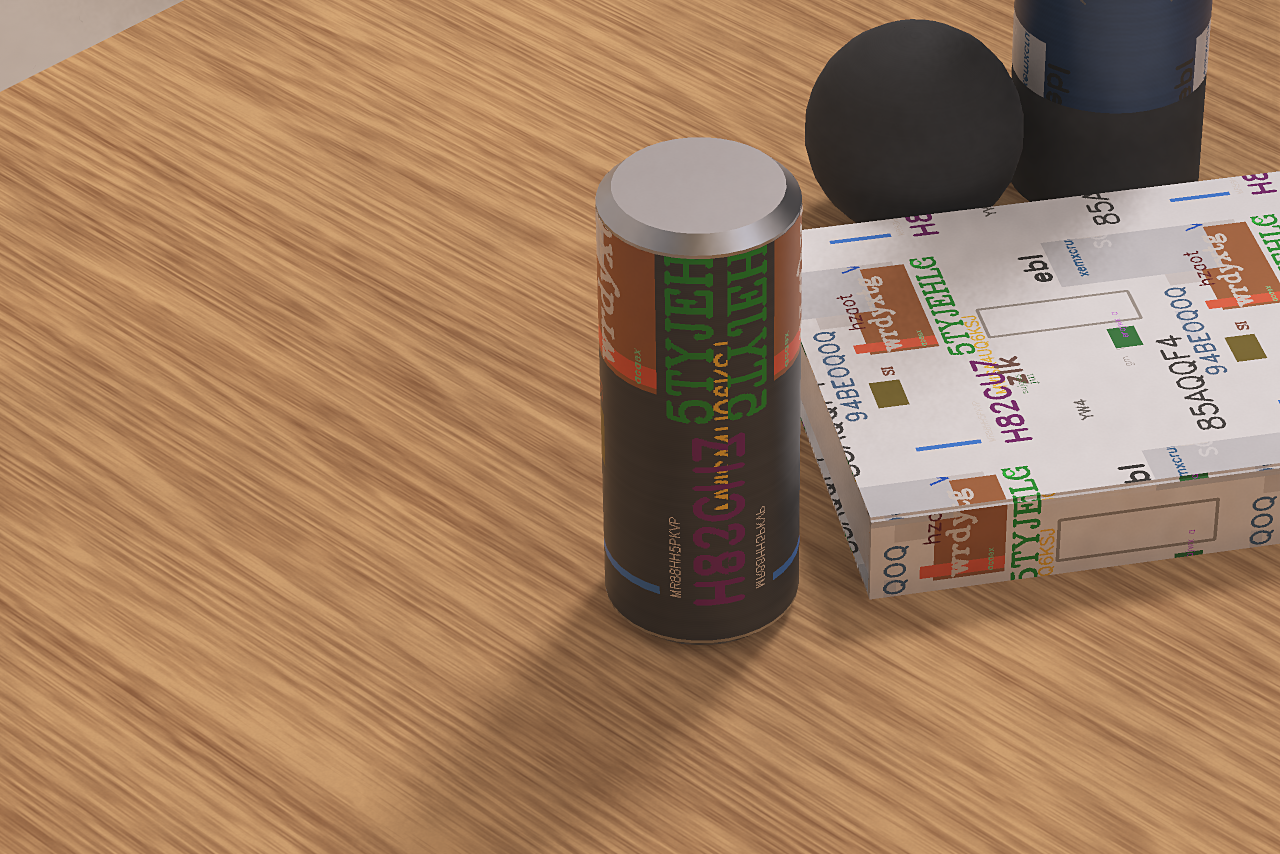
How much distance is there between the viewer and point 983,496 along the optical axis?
115.0cm

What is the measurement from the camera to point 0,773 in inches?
43.57

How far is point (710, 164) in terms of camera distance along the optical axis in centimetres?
109.0

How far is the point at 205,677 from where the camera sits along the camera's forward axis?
1.137 meters

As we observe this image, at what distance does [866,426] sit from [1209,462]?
0.095 metres

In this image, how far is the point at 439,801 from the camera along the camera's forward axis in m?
1.095

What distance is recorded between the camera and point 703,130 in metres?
1.352

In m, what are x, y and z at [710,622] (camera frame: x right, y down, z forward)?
(0.019, 0.052, 1.135)

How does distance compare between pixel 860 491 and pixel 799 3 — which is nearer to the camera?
pixel 860 491

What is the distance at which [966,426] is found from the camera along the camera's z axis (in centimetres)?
117.6

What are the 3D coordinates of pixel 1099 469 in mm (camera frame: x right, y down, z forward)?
(126, 12, 1159)

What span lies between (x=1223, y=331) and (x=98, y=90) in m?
0.390

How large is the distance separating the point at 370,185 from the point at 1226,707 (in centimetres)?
35.2

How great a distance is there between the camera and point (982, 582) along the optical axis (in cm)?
116.4

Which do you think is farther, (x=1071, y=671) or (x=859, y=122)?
(x=859, y=122)

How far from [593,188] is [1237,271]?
0.695 ft

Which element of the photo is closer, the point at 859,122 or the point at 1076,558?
the point at 1076,558
